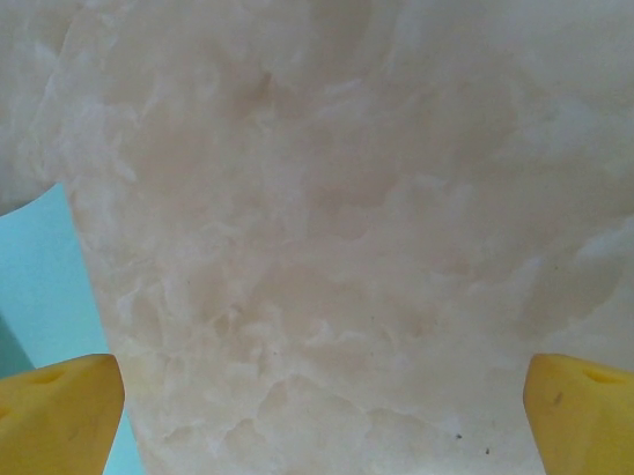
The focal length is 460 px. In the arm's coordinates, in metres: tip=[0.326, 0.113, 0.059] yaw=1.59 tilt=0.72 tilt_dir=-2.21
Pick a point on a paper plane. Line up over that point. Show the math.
Paper plane: at (22, 282)
Spot straight below the gripper: (419, 321)
Offset right in the picture ≈ -0.247 m
Offset up in the picture ≈ -0.016 m, after correcting for the viewing angle (in raw pixels, the point is above the landing spot)
Picture right, in the arm's axes = (cos(yaw), sin(yaw)) = (cos(1.59), sin(1.59)) = (-0.019, 1.000)
Picture up, in the arm's axes = (-sin(yaw), cos(yaw)) = (-1.000, -0.019)
Move = offset right × picture right + offset up × picture up = -0.247 × (-0.019, 1.000) + (-0.016) × (-1.000, -0.019) = (0.021, -0.247) m
Target = tip + move = (0.326, 0.113) + (0.021, -0.247) = (0.347, -0.134) m
Distance to move = √(0.021² + (-0.247)²) = 0.248 m
Lined up already (within 0.02 m)? 0.248 ≥ 0.02, so no
